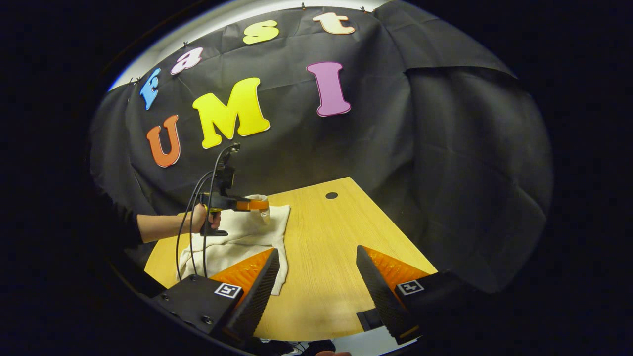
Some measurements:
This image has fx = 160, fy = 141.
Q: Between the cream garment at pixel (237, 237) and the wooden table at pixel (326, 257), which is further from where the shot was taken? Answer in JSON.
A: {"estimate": "cream garment"}
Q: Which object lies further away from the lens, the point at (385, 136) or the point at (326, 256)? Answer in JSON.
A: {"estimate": "point at (385, 136)"}
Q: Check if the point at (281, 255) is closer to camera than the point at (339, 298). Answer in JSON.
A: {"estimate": false}
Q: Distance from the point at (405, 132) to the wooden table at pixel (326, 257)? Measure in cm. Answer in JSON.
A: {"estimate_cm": 72.2}
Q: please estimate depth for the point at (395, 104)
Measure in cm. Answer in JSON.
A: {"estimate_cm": 62.5}
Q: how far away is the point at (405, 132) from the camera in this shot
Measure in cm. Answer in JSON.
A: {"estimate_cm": 67.5}
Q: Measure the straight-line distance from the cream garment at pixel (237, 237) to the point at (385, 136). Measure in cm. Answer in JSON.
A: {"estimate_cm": 80.8}
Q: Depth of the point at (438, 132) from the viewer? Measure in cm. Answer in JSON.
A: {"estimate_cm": 50.2}
